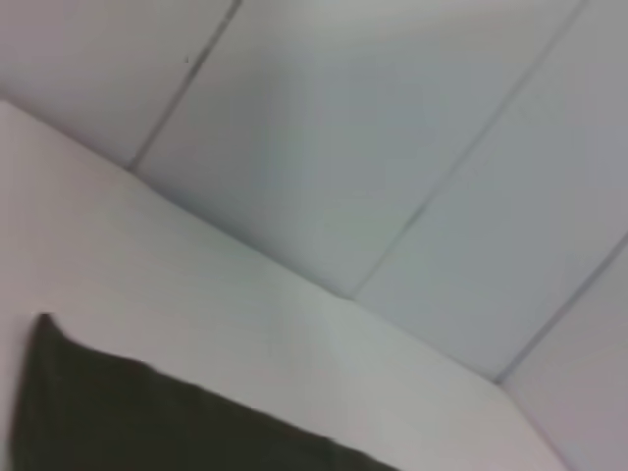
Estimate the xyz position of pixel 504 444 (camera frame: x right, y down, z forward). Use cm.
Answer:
(27.1, 28.3, 83.1)

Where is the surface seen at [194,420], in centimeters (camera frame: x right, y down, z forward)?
(-8.0, 12.8, 42.6)

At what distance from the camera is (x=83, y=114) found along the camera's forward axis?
0.74 meters

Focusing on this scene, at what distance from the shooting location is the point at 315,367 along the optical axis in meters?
0.64

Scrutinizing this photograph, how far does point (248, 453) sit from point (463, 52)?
61.3 centimetres

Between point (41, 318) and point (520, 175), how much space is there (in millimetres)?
740

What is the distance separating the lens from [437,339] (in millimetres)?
1036

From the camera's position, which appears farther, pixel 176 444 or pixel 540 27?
pixel 540 27

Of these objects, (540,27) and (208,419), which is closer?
(208,419)

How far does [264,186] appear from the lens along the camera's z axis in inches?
32.65

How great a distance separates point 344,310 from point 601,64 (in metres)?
0.52

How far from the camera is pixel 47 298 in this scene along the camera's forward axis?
0.44 m

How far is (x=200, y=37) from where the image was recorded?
73.5 centimetres

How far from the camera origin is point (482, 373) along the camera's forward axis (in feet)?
3.59

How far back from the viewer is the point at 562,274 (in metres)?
1.04

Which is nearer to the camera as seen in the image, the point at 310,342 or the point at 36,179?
the point at 36,179

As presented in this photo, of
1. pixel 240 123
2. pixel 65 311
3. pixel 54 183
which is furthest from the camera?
pixel 240 123

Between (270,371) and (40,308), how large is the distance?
0.22 meters

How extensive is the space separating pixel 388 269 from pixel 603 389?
15.81 inches

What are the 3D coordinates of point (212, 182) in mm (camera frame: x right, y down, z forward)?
(-129, -78, 808)

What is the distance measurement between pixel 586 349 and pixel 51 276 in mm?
888

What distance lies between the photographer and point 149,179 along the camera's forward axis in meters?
0.79

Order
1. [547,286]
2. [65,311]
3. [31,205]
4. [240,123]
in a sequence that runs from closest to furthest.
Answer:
[65,311] → [31,205] → [240,123] → [547,286]
